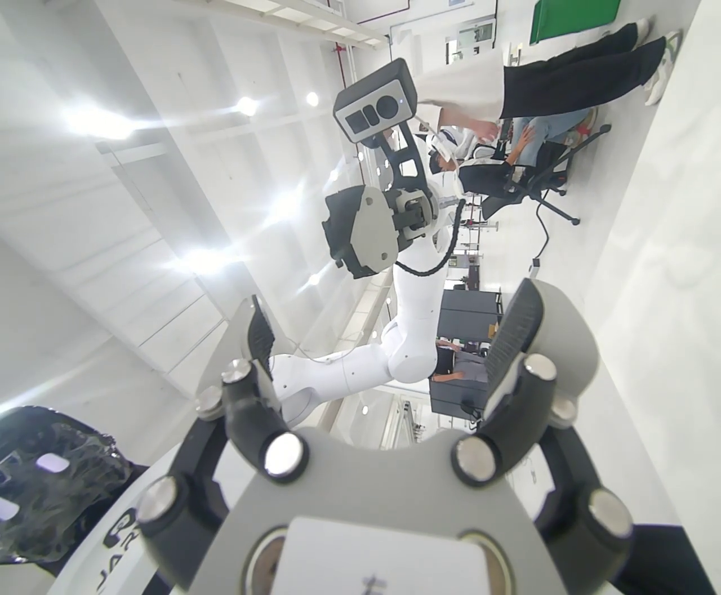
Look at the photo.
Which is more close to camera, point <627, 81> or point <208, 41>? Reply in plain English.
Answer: Point <627, 81>, I think.
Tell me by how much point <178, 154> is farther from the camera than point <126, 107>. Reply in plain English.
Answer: 0.39 m behind.
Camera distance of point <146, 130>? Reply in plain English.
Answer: 2.72 m.
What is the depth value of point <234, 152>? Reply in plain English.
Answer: It's about 3.73 m away.
